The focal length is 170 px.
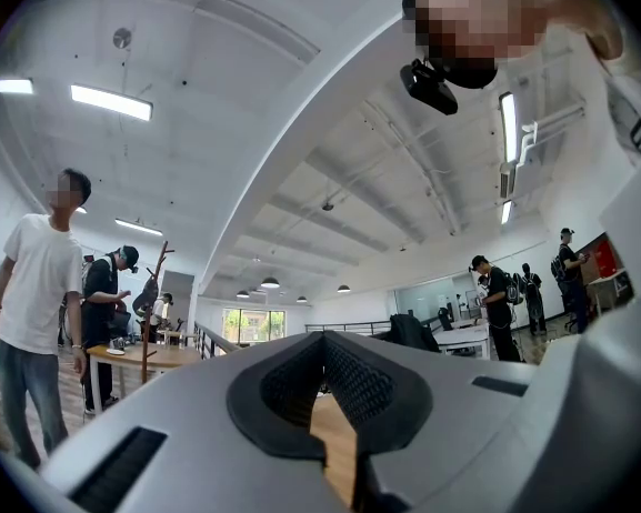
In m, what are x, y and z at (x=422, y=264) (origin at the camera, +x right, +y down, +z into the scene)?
(3.514, 0.300, 5.233)

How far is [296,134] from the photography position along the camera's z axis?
0.807 meters

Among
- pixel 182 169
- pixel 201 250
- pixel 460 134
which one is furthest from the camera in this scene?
pixel 201 250

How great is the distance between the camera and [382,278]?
5.957 metres

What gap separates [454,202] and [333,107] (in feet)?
13.538

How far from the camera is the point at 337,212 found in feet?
12.955

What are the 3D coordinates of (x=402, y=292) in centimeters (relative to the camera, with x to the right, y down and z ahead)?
(309.9, 137.9, 588.6)

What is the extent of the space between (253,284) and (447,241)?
7477 millimetres

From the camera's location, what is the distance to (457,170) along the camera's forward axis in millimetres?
2379

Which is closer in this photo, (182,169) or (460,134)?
(460,134)

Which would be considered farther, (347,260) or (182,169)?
(347,260)

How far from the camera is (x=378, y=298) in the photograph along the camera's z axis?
5991 millimetres

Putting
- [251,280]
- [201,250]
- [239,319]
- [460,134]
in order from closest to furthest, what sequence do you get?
[460,134] → [201,250] → [239,319] → [251,280]

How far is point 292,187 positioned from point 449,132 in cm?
286.1

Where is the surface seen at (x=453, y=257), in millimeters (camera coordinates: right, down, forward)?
(4346, 38, 4612)

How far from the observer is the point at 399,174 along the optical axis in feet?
8.961

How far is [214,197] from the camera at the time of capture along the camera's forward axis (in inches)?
119.38

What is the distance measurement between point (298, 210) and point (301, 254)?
2.146 meters

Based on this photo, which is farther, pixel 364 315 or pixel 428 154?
pixel 364 315

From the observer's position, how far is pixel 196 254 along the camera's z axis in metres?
4.634

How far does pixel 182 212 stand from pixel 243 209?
333.4 cm

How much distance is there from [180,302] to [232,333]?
2579 mm

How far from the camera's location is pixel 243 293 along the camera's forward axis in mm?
6235
